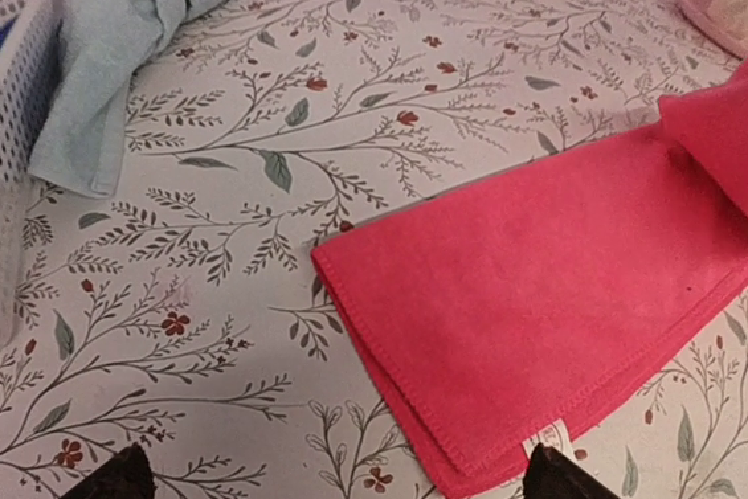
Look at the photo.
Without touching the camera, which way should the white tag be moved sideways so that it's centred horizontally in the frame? Left.
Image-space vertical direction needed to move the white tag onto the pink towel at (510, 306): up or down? Up.
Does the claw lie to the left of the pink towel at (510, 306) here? Yes.
